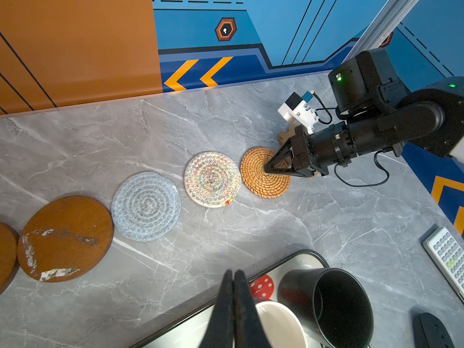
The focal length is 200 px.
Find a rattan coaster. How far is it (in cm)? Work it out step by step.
Location: (259, 185)
Edges: (248, 150), (278, 197)
Apparent size = √((278 − 248)² + (197 − 150)²) = 56 px
True size ≈ 10.7 cm
Distance = focal length × true size ÷ apparent size = 200 × 10.7 ÷ 56 = 38.2 cm
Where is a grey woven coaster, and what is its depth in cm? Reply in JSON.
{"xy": [146, 206], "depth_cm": 31.6}
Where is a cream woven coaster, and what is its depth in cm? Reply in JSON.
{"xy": [212, 180], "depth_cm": 36.1}
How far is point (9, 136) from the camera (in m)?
0.319
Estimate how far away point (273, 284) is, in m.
0.315
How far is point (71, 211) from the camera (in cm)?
28.6
